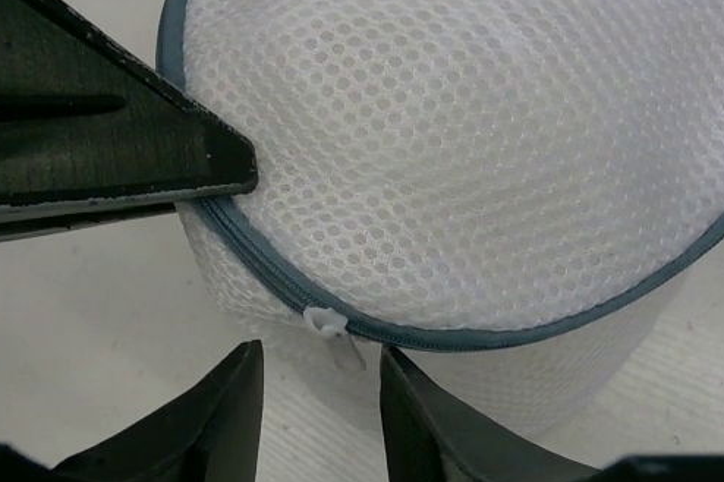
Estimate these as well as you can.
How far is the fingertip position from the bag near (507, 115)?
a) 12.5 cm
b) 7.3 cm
b
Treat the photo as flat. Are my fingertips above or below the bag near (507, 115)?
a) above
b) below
b
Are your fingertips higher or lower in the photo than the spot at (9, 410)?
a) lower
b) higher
b
